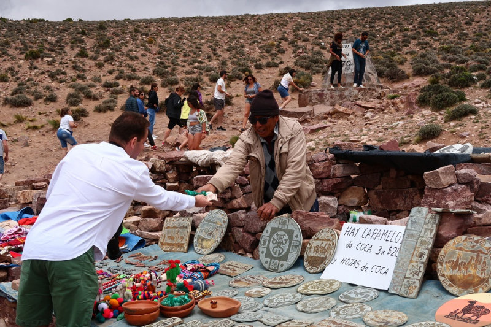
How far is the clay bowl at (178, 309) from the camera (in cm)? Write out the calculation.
Endpoints: (159, 312), (194, 306)
Physical span ≈ 29.4 cm
Span in the image = √((194 - 159)² + (312 - 306)²) = 36 px
Focal length ≈ 430 px
Distance = focal length · physical span / span in the image = 430 · 29.4 / 36 = 351.2 cm
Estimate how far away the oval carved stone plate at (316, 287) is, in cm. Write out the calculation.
Endpoints: (298, 287), (340, 287)
Physical span ≈ 37.0 cm
Span in the image = 340 - 298 = 42 px
Distance = focal length · physical span / span in the image = 430 · 37.0 / 42 = 378.8 cm
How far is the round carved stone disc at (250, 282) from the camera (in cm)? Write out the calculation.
Endpoints: (228, 281), (267, 279)
Physical span ≈ 38.4 cm
Span in the image = √((267 - 228)² + (281 - 279)²) = 39 px
Distance = focal length · physical span / span in the image = 430 · 38.4 / 39 = 423.4 cm
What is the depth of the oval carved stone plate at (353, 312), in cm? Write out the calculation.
Endpoints: (330, 312), (371, 309)
Physical span ≈ 31.6 cm
Span in the image = √((371 - 330)² + (312 - 309)²) = 41 px
Distance = focal length · physical span / span in the image = 430 · 31.6 / 41 = 331.4 cm
